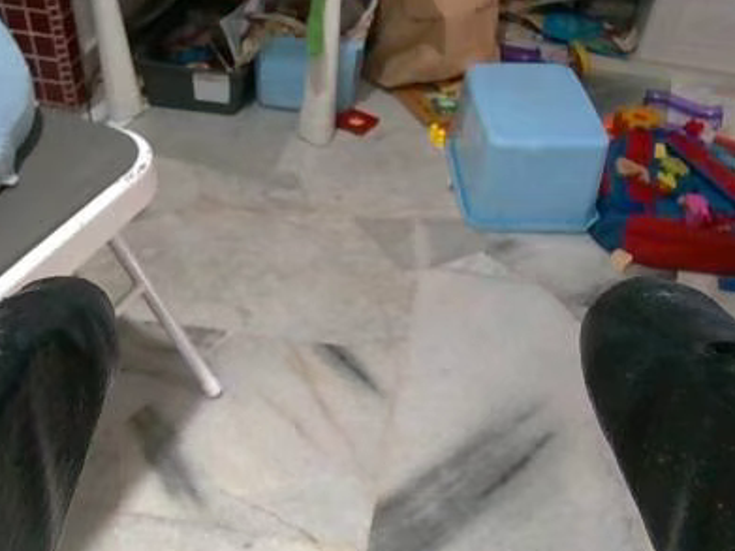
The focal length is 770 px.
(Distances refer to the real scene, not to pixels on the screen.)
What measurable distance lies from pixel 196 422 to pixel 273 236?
41.4cm

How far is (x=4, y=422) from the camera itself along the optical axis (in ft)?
0.214

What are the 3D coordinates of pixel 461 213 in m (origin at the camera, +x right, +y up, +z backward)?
(0.169, 0.114, -1.438)

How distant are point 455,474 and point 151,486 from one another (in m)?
0.397

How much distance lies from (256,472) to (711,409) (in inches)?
37.98

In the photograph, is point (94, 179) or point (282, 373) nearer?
point (94, 179)

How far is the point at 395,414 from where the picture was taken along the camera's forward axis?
108.2 centimetres

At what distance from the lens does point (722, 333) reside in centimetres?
8.4

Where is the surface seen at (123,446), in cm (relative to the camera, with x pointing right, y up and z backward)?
(-32.9, -23.0, -99.8)

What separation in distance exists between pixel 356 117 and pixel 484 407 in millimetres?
770

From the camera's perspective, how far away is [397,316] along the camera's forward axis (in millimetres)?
1224

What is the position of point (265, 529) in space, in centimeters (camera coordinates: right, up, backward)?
(-12.7, -31.4, -93.5)

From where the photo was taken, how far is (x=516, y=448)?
1063 mm

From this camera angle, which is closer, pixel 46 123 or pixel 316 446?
pixel 46 123

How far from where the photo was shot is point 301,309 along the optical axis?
1.219 m

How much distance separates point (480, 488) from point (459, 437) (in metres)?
0.081

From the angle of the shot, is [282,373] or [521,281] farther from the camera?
[521,281]

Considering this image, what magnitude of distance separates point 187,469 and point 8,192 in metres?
0.448

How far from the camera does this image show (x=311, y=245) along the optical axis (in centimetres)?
133.4

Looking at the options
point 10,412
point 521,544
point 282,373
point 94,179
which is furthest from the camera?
point 282,373

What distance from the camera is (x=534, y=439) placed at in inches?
42.37

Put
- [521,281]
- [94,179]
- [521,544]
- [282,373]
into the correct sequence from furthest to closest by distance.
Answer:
[521,281]
[282,373]
[521,544]
[94,179]

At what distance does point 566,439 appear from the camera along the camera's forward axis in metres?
1.081
